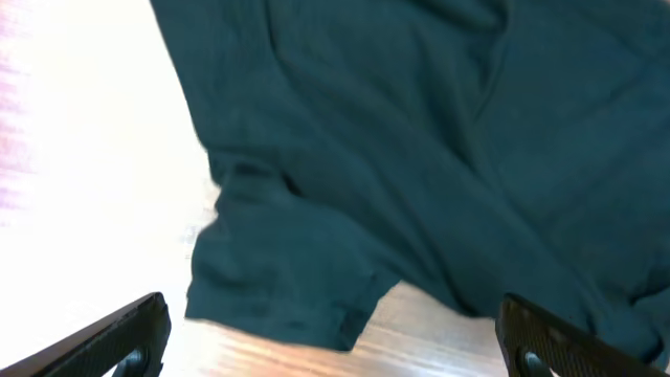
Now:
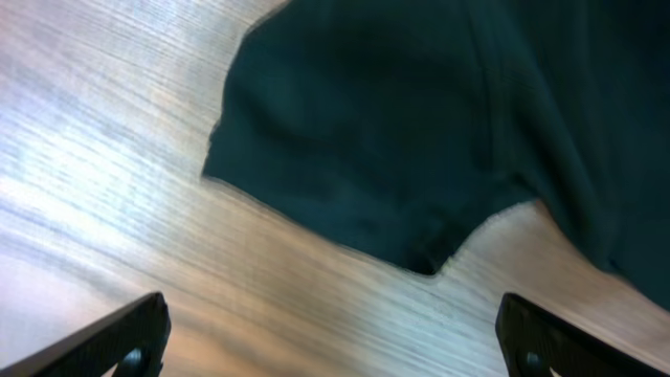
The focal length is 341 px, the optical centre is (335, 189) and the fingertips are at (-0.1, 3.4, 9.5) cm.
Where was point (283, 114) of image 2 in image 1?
[227, 272]
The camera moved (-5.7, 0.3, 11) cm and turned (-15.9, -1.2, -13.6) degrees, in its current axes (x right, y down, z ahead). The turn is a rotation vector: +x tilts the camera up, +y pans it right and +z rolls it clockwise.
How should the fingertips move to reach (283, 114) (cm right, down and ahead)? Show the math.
Match in image 1: (227, 272)
Lens distortion: small
Without the rotation = (227, 272) rotated by (15.9, 1.2, 13.6) degrees = (232, 150)
Parallax in x = 232 - 283 = -51 px
Pixels from centre = 232 - 335 = -103 px
Depth = (focal length · move right - pixels from centre · move ahead) / parallax = (341 · (-5.7) - (-103) · 11) / (-51) = (-1943.7 - (-1133)) / (-51) = -810.7 / (-51) = 15.9 cm
Right of the camera = (x - centre x) · depth / focal length = (283 - 335) · 15.9 / 341 = -2.4 cm
Down from the camera = (y - centre y) · depth / focal length = (114 - 189) · 15.9 / 341 = -3.5 cm
Offset = (right, down, depth) - fingertips = (-2.4, -3.5, 15.9) - (-0.1, 3.4, 9.5) = (-2.3, -6.9, 6.4) cm
Would the fingertips close on that exact spot? no
